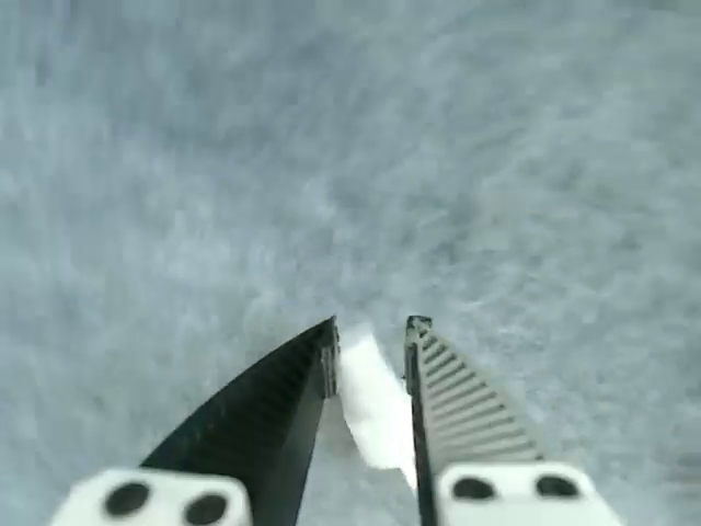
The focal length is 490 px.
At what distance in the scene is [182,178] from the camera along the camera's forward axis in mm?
137

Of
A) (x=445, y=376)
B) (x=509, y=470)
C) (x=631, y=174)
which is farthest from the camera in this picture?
(x=631, y=174)

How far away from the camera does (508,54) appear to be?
120mm

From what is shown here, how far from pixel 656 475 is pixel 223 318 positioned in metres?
0.153

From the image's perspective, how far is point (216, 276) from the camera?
14.9cm

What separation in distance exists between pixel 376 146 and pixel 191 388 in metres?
0.100

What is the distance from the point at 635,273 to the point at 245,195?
0.111 m

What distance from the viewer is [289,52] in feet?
0.401

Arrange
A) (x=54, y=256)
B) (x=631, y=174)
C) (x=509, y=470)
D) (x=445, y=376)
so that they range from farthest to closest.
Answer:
1. (x=54, y=256)
2. (x=631, y=174)
3. (x=445, y=376)
4. (x=509, y=470)

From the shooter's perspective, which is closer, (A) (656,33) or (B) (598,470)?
(A) (656,33)

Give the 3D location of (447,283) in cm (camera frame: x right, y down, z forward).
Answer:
(2.9, 0.6, 14.4)

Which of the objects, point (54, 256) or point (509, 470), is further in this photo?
point (54, 256)

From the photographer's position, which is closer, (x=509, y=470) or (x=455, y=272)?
(x=509, y=470)

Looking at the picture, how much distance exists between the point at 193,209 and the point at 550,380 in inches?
4.71

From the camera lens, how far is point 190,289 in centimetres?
15.1

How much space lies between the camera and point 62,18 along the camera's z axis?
0.122 meters

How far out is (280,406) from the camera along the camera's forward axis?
9.9cm

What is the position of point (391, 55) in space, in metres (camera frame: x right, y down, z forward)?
(0.010, -0.050, 0.121)

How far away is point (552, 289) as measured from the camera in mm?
143

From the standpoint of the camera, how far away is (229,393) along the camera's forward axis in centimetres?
10.1

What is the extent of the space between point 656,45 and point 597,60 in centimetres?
1.4

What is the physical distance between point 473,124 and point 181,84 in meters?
0.075

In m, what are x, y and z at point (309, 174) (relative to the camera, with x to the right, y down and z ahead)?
(-0.011, -0.024, 0.134)
